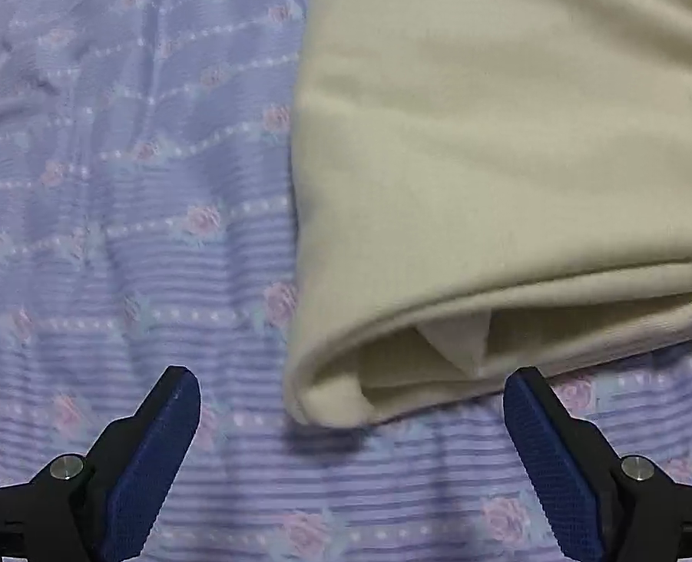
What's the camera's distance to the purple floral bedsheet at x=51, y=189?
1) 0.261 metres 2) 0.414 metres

1

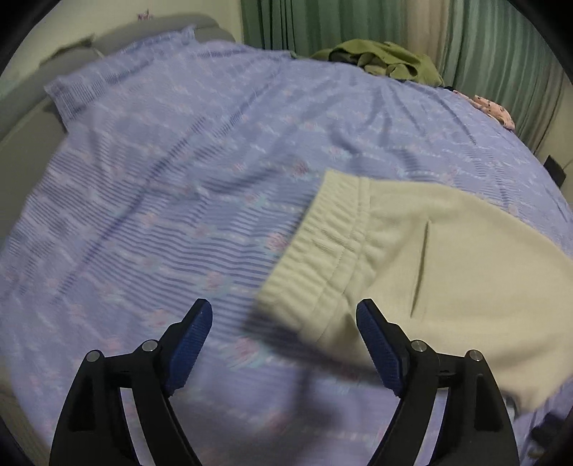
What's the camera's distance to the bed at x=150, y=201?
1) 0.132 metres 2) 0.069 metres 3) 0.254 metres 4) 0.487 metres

3

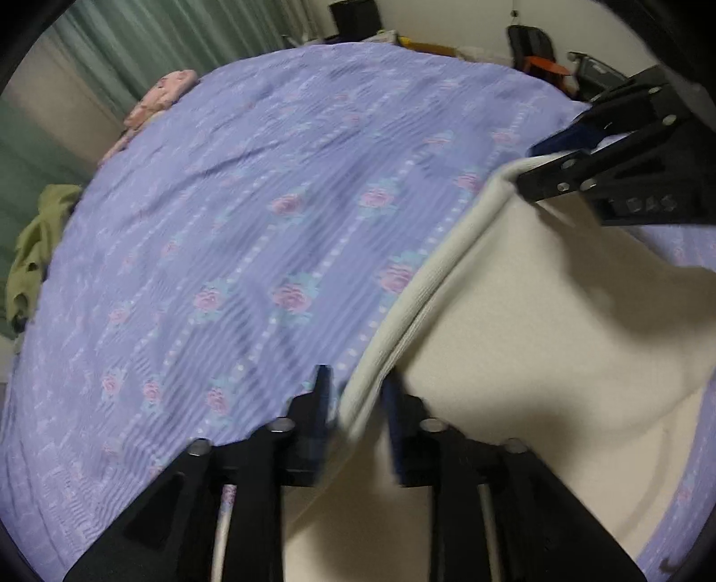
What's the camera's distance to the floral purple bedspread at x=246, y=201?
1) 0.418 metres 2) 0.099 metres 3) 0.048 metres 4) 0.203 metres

4

